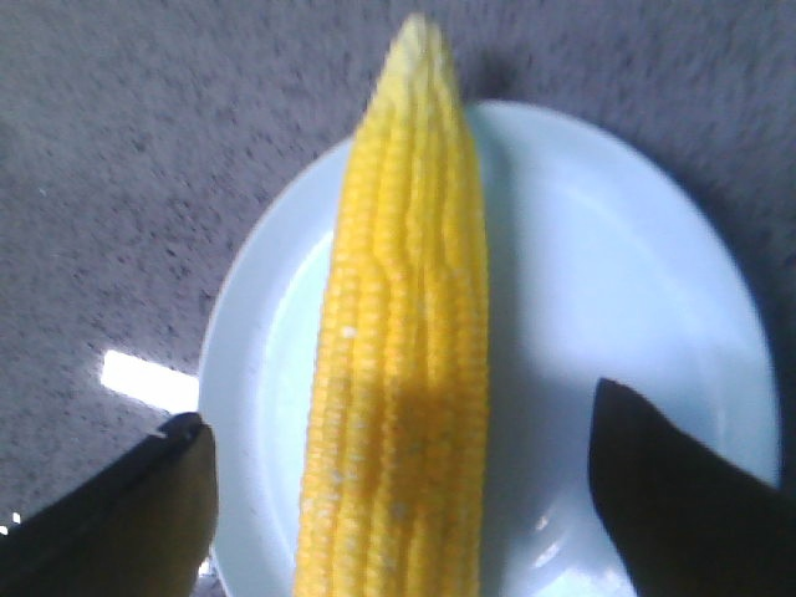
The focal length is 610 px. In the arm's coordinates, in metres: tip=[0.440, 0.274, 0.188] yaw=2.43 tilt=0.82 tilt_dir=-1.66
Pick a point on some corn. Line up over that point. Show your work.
Corn: at (396, 438)
Spot straight below the gripper: (492, 452)
Gap right in the picture ≈ -0.016 m
Gap up in the picture ≈ 0.003 m
Picture right, in the arm's axes = (cos(yaw), sin(yaw)) = (cos(2.43), sin(2.43)) = (-0.757, 0.653)
Picture up, in the arm's axes = (-sin(yaw), cos(yaw)) = (-0.653, -0.757)
Move = gap right * picture right + gap up * picture up = -0.016 * (-0.757, 0.653) + 0.003 * (-0.653, -0.757) = (0.010, -0.013) m
Goal = tip + move = (0.440, 0.274) + (0.010, -0.013) = (0.450, 0.261) m
Length of the move = sqrt(0.010^2 + (-0.013)^2) = 0.016 m
Already lined up (within 0.02 m)? 0.016 < 0.02, so yes
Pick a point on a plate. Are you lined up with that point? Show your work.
Plate: at (617, 285)
Spot straight below the gripper: (492, 452)
Gap right in the picture ≈ 0.027 m
Gap up in the picture ≈ 0.043 m
Picture right, in the arm's axes = (cos(yaw), sin(yaw)) = (cos(2.43), sin(2.43)) = (-0.757, 0.653)
Picture up, in the arm's axes = (-sin(yaw), cos(yaw)) = (-0.653, -0.757)
Move = gap right * picture right + gap up * picture up = 0.027 * (-0.757, 0.653) + 0.043 * (-0.653, -0.757) = (-0.049, -0.015) m
Goal = tip + move = (0.440, 0.274) + (-0.049, -0.015) = (0.391, 0.259) m
Length of the move = sqrt((-0.049)^2 + (-0.015)^2) = 0.051 m
Lined up (within 0.02 m)? 0.051 >= 0.02, so no
